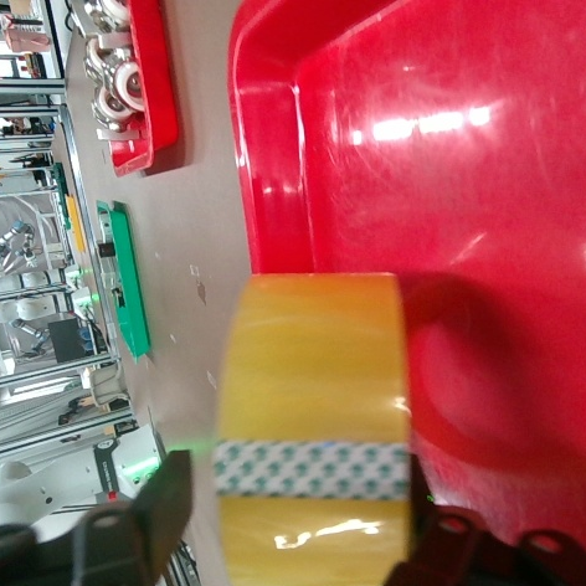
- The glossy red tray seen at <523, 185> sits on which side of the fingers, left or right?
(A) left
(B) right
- B
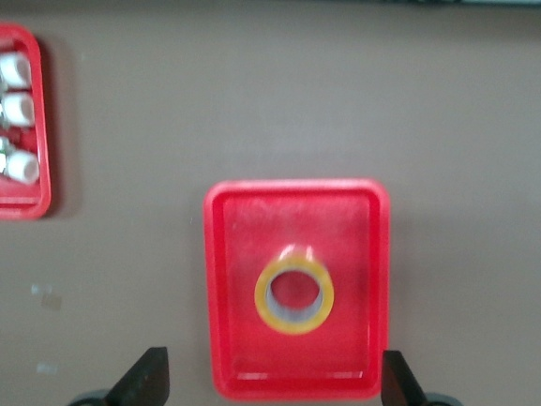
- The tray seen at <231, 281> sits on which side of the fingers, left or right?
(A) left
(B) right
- A
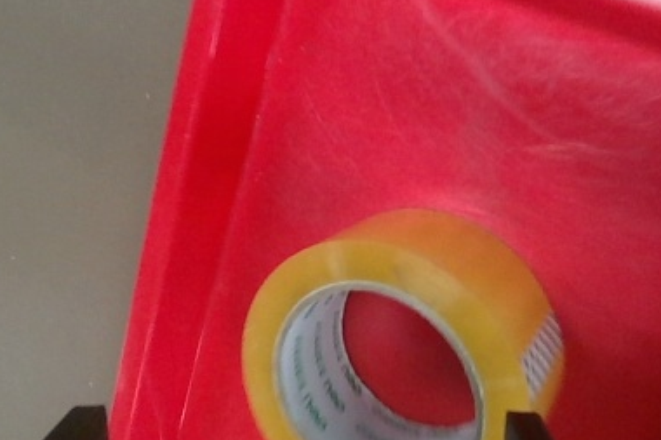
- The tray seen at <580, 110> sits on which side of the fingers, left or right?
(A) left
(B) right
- B
